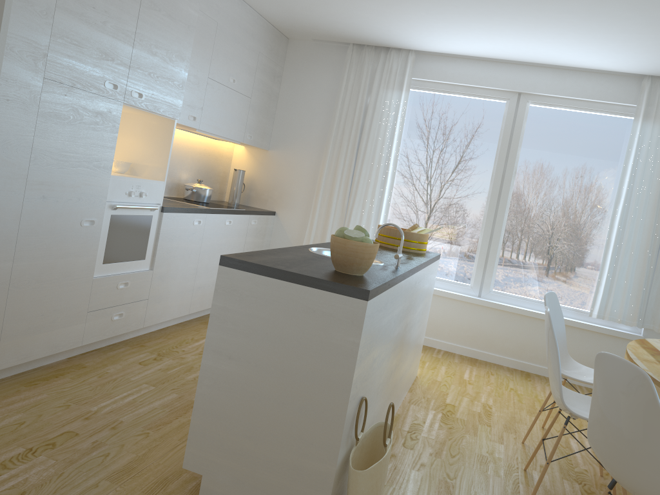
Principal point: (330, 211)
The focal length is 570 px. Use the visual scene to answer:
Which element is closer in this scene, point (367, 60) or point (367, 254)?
point (367, 254)

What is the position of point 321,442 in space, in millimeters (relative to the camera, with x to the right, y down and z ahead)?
(-29, 837, 2067)

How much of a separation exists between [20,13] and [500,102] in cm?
404

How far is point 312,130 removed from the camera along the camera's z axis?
5721 millimetres

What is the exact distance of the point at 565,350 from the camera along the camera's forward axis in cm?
367

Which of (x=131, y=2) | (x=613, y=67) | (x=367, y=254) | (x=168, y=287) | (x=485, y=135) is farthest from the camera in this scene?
(x=485, y=135)

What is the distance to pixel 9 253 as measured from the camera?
2.74 m

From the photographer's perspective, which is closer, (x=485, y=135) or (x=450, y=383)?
(x=450, y=383)

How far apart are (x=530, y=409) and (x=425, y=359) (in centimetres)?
101

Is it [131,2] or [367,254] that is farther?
[131,2]

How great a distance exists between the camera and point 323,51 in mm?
5703

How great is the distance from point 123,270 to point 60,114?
1.15 metres

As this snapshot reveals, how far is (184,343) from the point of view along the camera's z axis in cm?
409

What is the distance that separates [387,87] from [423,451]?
135 inches

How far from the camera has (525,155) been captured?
5.22 meters

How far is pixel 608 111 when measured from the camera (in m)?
5.01

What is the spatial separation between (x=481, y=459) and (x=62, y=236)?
8.33 ft

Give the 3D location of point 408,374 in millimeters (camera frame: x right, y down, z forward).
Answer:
(515, 1075, 3754)

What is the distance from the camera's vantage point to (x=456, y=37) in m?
4.73

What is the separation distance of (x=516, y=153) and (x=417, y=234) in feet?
5.82

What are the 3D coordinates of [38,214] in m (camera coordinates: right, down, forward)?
(-1.46, 0.02, 2.86)

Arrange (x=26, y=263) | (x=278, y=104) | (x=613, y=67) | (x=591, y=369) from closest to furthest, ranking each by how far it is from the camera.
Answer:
(x=26, y=263) → (x=591, y=369) → (x=613, y=67) → (x=278, y=104)

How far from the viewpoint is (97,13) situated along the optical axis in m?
2.99
